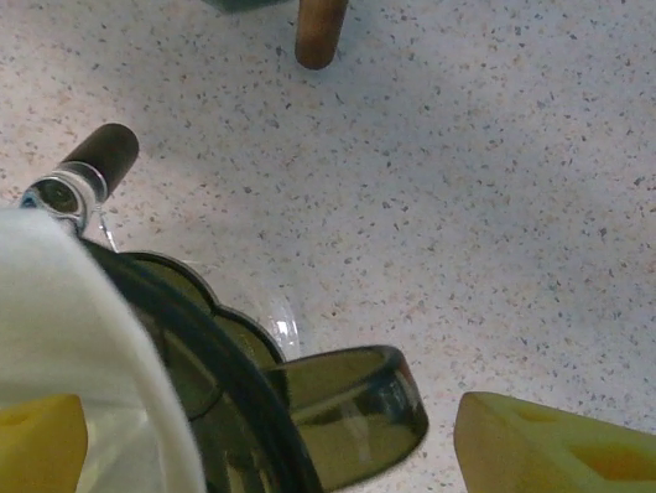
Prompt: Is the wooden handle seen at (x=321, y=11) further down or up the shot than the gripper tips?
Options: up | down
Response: up

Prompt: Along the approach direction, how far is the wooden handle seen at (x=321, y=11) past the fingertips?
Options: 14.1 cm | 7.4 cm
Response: 14.1 cm

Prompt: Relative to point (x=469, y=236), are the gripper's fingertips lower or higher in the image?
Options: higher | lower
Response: lower

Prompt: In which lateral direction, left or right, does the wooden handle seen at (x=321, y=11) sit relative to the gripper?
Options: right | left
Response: right

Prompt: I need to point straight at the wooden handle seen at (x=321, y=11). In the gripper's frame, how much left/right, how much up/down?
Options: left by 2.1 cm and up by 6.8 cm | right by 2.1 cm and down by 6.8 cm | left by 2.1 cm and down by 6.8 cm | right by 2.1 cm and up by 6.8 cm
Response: right by 2.1 cm and up by 6.8 cm

